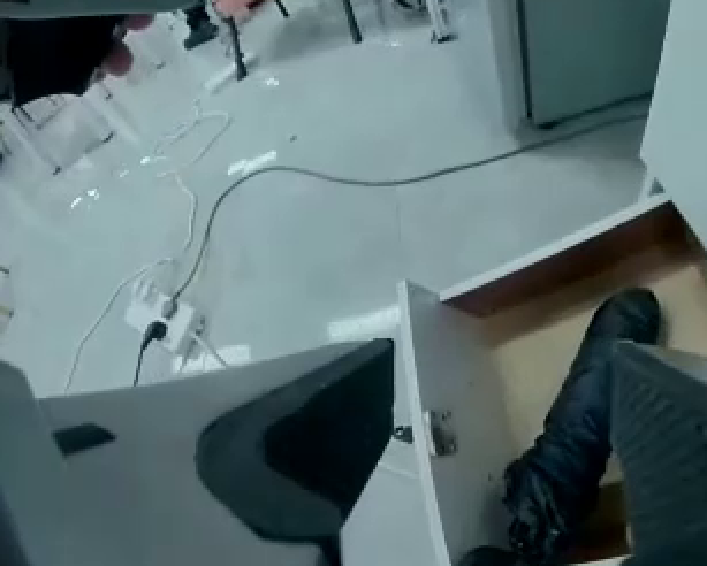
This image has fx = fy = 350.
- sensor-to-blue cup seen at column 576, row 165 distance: Can't see any blue cup
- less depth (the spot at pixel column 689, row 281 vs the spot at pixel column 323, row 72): The spot at pixel column 689, row 281
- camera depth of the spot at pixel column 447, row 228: 0.590 m
